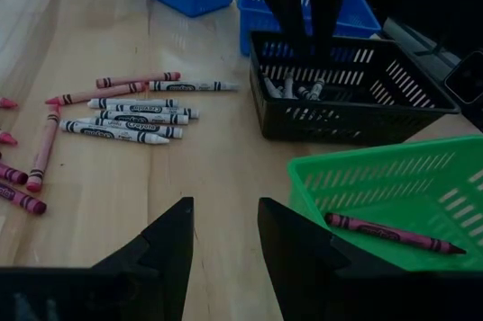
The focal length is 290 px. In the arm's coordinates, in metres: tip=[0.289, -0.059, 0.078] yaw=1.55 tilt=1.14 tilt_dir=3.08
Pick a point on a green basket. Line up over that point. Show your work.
Green basket: at (452, 177)
Spot straight below the gripper: (207, 298)
Gap right in the image ~ 0.175 m
Gap up in the image ~ 0.078 m
Image right, in the arm's axes = (cos(yaw), sin(yaw)) = (cos(1.55), sin(1.55)) = (0.021, 1.000)
Image up, in the arm's axes = (-sin(yaw), cos(yaw)) = (-1.000, 0.021)
Move = gap right * image right + gap up * image up = 0.175 * (0.021, 1.000) + 0.078 * (-1.000, 0.021) = (-0.074, 0.177) m
New position = tip + move = (0.289, -0.059) + (-0.074, 0.177) = (0.215, 0.118) m
Length of the move = sqrt((-0.074)**2 + 0.177**2) = 0.192 m
Lined up to begin with (within 0.02 m)? 0.192 >= 0.02, so no
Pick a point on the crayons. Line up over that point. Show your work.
Crayons: at (128, 119)
Spot straight below the gripper: (207, 298)
Gap right in the image ~ -0.070 m
Gap up in the image ~ 0.145 m
Image right, in the arm's axes = (cos(yaw), sin(yaw)) = (cos(1.55), sin(1.55)) = (0.021, 1.000)
Image up, in the arm's axes = (-sin(yaw), cos(yaw)) = (-1.000, 0.021)
Move = gap right * image right + gap up * image up = -0.070 * (0.021, 1.000) + 0.145 * (-1.000, 0.021) = (-0.146, -0.067) m
New position = tip + move = (0.289, -0.059) + (-0.146, -0.067) = (0.143, -0.126) m
Length of the move = sqrt((-0.146)**2 + (-0.067)**2) = 0.161 m
Lined up to begin with (within 0.02 m)? 0.161 >= 0.02, so no
